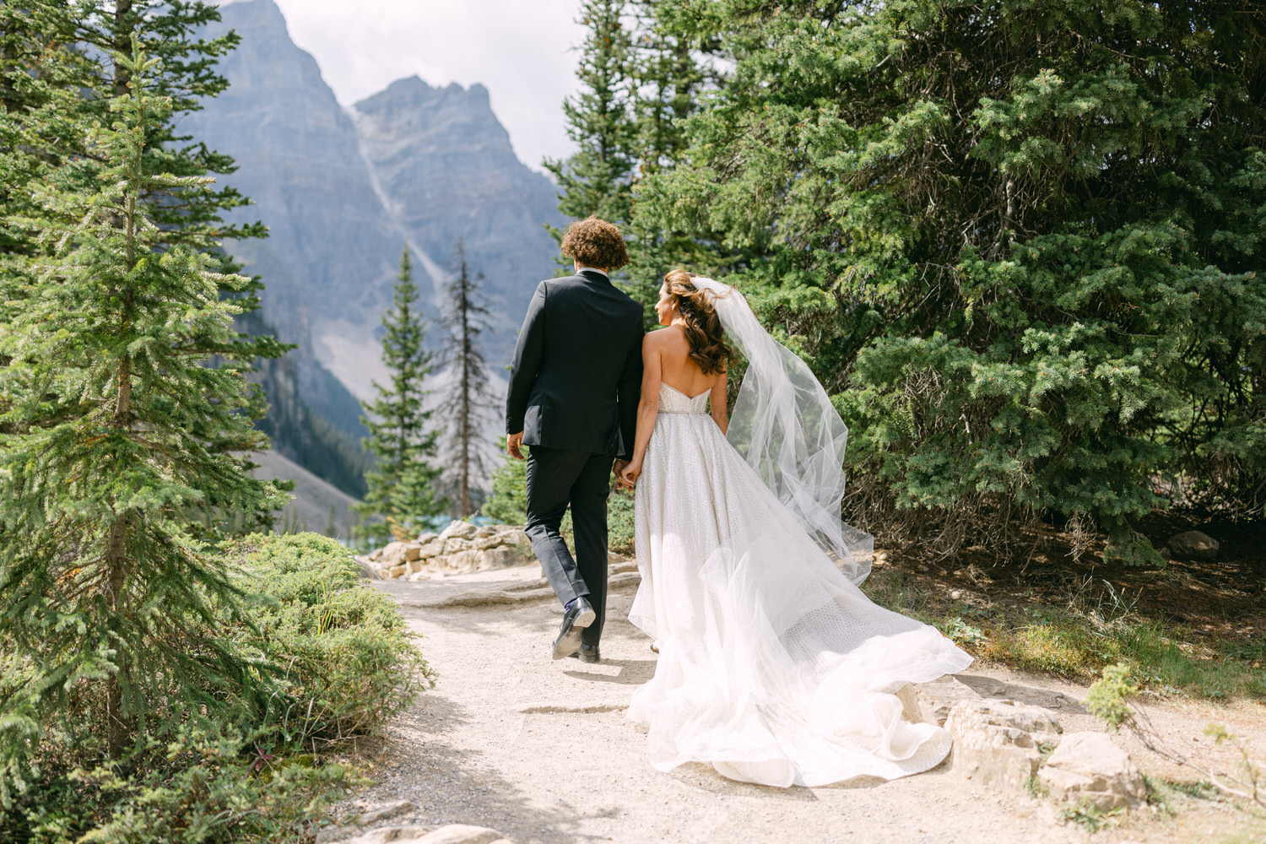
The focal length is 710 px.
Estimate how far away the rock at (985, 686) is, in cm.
424.4
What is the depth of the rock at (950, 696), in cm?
370.5
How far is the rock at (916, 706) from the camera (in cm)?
341.8
